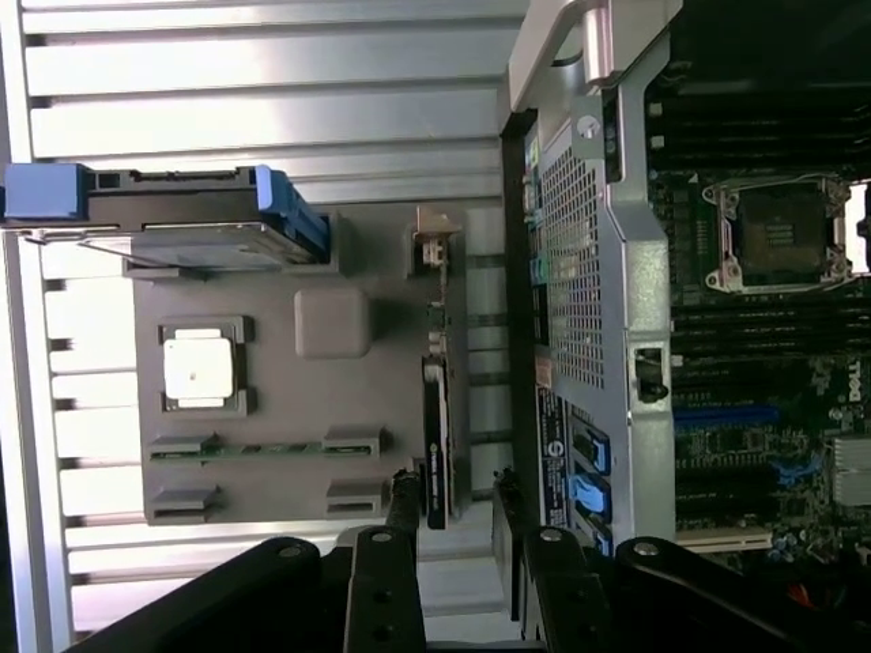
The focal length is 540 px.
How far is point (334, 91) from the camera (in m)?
0.355
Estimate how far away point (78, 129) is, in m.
0.354
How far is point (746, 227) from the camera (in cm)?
34.4
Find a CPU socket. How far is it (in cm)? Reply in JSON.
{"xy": [781, 225], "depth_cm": 34.5}
